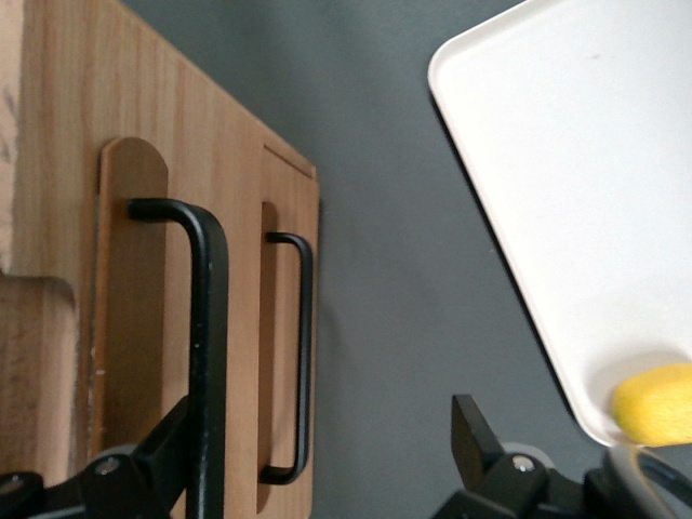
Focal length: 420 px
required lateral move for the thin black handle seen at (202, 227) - left
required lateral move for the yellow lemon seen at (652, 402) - right
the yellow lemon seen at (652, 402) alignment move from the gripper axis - 23.1cm right; 7.1cm down
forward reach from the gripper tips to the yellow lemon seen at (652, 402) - 14.2cm
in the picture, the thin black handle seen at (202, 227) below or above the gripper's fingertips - above
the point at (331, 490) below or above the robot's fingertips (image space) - below
